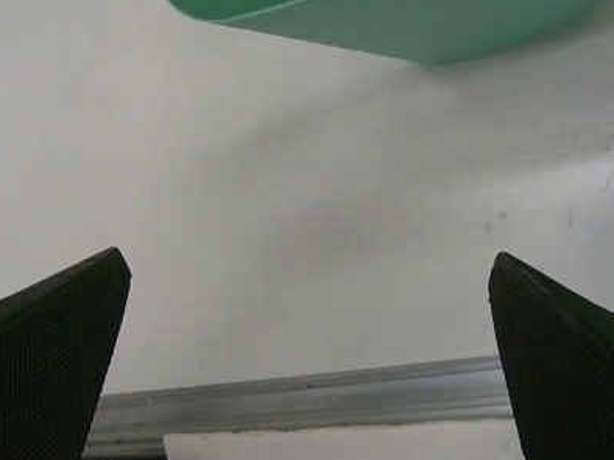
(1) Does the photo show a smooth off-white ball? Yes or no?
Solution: No.
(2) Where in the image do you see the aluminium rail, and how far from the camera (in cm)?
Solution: (348, 387), 56 cm
